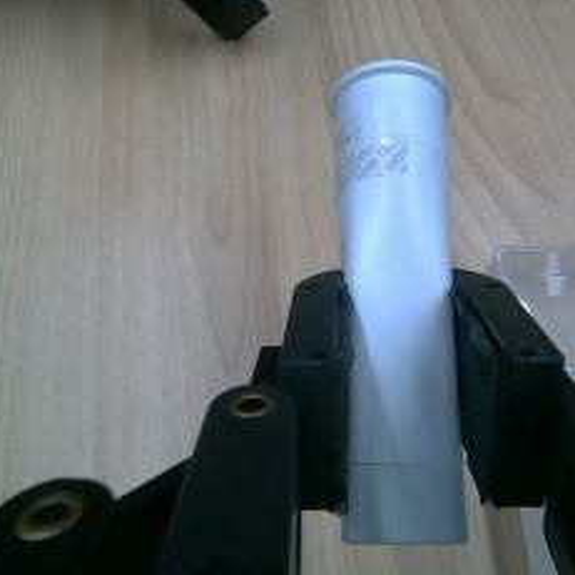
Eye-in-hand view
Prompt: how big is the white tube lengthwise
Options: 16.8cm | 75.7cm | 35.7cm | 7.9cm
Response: 7.9cm

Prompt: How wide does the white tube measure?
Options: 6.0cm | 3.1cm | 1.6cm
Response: 1.6cm

